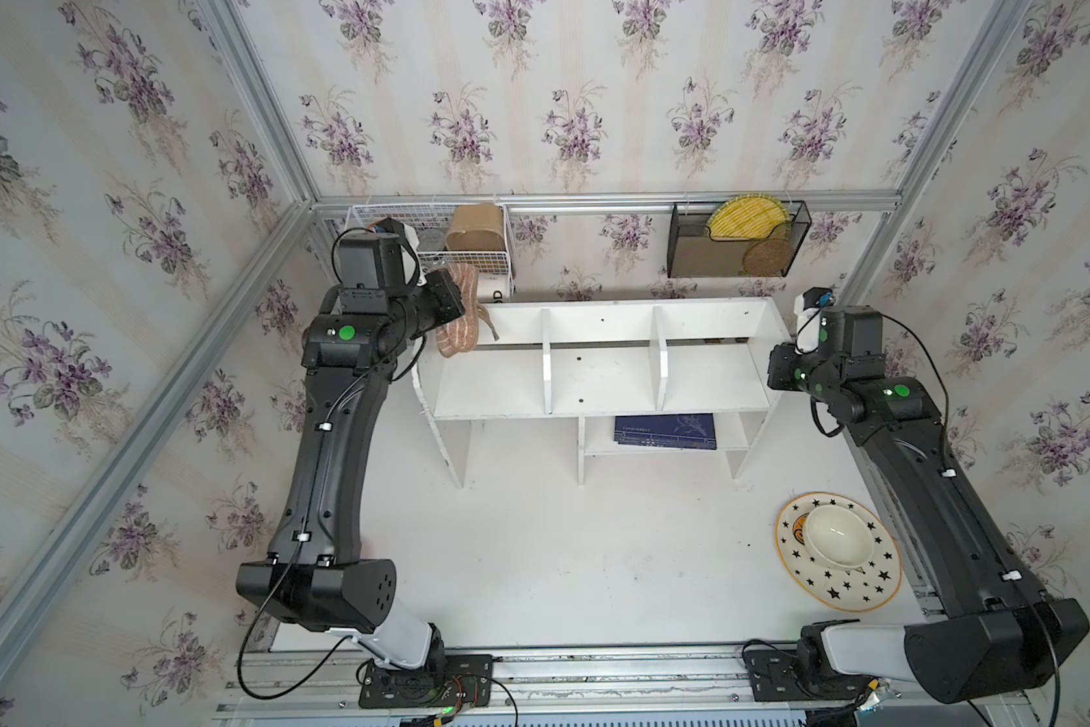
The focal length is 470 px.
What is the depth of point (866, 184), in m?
0.968
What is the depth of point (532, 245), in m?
1.077
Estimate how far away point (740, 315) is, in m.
0.812
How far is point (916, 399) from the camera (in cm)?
50.5
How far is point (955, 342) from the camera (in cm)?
89.7
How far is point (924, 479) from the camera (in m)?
0.460
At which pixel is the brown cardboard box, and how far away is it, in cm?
(476, 227), 89.0 cm
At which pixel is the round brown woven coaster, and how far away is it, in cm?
(770, 259), 99.4 cm
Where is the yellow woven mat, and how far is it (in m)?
(752, 216), 0.964 m
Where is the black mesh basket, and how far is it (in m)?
(692, 253), 0.972 m
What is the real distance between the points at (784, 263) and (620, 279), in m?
0.362
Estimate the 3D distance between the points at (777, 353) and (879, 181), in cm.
57.7
